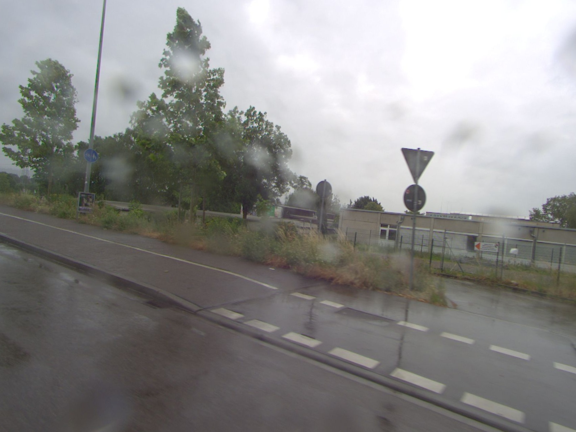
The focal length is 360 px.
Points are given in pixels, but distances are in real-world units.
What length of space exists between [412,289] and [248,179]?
141 ft

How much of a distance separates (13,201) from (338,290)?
69.5 feet

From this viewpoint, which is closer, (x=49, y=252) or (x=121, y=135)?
(x=49, y=252)

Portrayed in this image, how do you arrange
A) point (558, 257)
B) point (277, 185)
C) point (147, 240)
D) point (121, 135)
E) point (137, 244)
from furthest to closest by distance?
point (121, 135) → point (277, 185) → point (558, 257) → point (147, 240) → point (137, 244)

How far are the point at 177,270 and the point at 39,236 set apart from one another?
5.54 meters

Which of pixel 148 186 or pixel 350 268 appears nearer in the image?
pixel 350 268

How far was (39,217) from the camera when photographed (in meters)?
16.4

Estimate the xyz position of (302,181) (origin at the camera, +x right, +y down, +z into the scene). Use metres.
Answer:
(1.93, -4.35, 46.37)

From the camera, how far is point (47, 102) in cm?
2068

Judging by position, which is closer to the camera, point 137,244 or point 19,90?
point 137,244

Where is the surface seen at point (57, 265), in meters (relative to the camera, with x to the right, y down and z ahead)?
(-4.77, 1.00, 7.66)

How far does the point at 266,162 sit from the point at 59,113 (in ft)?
77.4

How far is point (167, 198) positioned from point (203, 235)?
6525cm

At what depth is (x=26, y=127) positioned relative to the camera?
69.0 ft

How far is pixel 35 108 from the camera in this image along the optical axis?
20.5m

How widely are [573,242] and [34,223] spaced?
39810 millimetres

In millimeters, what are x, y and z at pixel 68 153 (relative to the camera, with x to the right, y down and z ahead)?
(-12868, -3532, 21867)

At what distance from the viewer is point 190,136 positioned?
49.4 ft

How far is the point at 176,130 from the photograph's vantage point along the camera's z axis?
44.0ft

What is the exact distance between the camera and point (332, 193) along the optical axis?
12843mm

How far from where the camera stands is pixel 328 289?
27.8 feet

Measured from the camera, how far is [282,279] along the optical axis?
8033 mm

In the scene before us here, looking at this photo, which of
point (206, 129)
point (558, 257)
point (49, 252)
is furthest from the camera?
point (558, 257)
